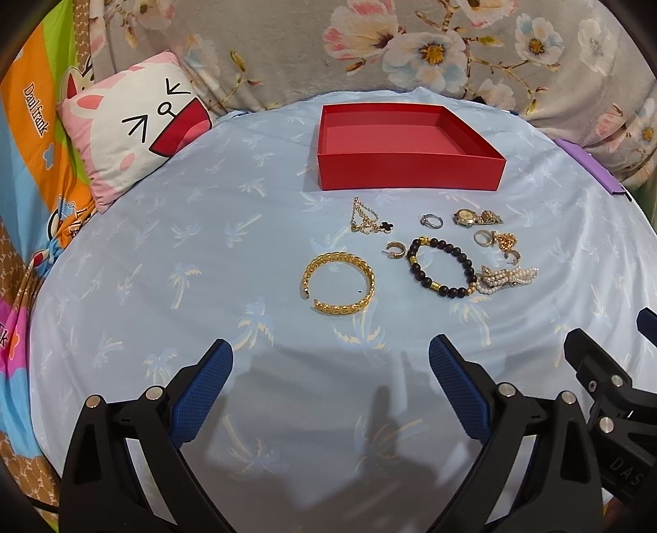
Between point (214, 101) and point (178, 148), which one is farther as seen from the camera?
point (214, 101)

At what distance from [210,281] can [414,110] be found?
1.515 ft

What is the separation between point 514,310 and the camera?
0.552 ft

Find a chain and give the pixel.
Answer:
(367, 219)

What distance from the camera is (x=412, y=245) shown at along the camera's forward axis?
218 mm

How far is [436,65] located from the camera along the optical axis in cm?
43.6

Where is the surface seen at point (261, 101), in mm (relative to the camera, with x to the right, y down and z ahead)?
(-180, -444, 557)

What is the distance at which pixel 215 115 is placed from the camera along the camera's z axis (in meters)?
0.58

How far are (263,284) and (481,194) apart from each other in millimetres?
282

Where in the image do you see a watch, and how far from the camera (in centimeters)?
(476,217), 23.6 centimeters

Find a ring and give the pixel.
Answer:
(431, 221)

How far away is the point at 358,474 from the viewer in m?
0.11

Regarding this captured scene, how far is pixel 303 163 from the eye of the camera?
1.152ft

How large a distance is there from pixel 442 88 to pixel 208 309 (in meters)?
0.71

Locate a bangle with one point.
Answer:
(339, 282)

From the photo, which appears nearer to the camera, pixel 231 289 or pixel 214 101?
pixel 231 289

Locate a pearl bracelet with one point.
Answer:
(509, 279)

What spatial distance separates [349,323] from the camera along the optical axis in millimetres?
181

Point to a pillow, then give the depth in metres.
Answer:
[136,127], 0.355 metres

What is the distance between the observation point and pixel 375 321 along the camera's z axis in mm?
180

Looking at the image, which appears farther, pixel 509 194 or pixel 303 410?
pixel 509 194

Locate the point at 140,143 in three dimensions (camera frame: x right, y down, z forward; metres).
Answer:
(-0.397, -0.259, 0.376)

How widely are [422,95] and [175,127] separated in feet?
1.92
